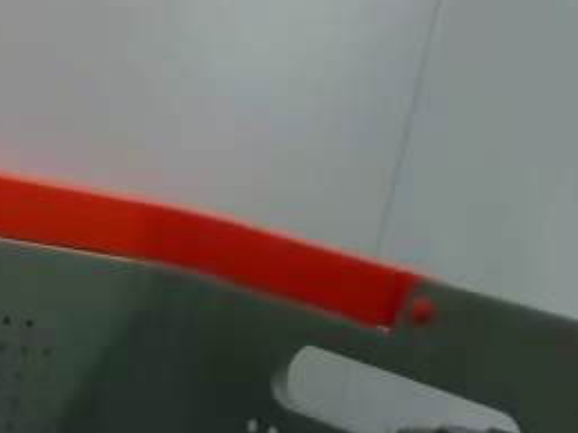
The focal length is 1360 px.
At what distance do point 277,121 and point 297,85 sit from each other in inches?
0.75

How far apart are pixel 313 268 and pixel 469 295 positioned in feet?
0.228

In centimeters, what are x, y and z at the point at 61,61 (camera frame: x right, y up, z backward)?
(-8.8, 6.0, -52.6)

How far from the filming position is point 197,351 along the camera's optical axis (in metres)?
0.546

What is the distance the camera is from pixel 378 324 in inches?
19.78

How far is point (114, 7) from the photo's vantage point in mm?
538

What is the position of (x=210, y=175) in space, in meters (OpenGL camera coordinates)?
(-0.034, 0.018, -0.591)

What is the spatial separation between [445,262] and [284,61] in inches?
6.57

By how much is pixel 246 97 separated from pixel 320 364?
153mm

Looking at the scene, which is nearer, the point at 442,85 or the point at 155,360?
the point at 155,360

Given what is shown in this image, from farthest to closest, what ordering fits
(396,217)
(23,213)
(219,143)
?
(396,217), (219,143), (23,213)

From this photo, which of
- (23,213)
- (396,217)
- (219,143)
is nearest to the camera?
(23,213)

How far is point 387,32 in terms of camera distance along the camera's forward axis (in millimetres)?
649

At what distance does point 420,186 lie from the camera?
690 mm

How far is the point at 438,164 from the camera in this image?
27.38 inches

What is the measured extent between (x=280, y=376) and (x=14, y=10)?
0.172m

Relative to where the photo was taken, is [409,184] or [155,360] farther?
[409,184]

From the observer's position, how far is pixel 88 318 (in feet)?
1.757

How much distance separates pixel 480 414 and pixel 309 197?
0.659 feet

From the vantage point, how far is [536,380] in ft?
1.480

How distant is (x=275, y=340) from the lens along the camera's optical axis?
52.9 centimetres

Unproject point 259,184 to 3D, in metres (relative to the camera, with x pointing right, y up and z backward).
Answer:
(-0.013, 0.015, -0.613)

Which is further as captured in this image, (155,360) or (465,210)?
(465,210)
